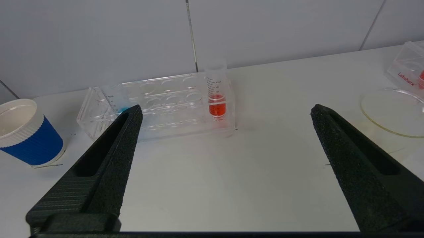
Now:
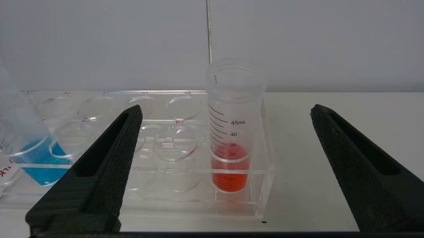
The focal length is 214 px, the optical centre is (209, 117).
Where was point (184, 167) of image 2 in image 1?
[192, 115]
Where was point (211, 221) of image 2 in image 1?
[211, 136]
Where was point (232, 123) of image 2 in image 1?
[216, 82]
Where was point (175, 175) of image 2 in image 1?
[188, 119]
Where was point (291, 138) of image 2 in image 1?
[247, 92]
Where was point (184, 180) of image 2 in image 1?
[194, 121]
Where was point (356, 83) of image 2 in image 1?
[283, 55]
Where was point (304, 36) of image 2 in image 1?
[248, 32]
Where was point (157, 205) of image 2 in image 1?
[182, 134]
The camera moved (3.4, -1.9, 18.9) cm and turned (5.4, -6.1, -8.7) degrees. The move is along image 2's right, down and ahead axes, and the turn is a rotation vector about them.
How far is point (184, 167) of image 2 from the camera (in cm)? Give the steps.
Same point in image 1: (192, 115)
Lens distortion: small
Corrected for the turn = (192, 115) rotated by (-5.4, 6.1, 8.7) degrees = (214, 134)
Shift in y = 134 - 167 = -33 px
Pixels from centre = 134 - 117 = 17 px
Depth = (focal length * move down - pixels from centre * move ahead) / shift = (214 * (-1.9) - 17 * 18.9) / (-33) = (-406.6 - 321.3) / (-33) = -727.9 / (-33) = 22.1 cm
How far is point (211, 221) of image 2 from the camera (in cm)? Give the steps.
Same point in image 1: (211, 136)
Lens distortion: small
Corrected for the turn = (211, 136) rotated by (-5.4, 6.1, 8.7) degrees = (229, 159)
Shift in y = 159 - 221 = -62 px
Pixels from centre = 159 - 117 = 42 px
Depth = (focal length * move down - pixels from centre * move ahead) / shift = (214 * (-1.9) - 42 * 18.9) / (-62) = (-406.6 - 793.8) / (-62) = -1200.4 / (-62) = 19.4 cm
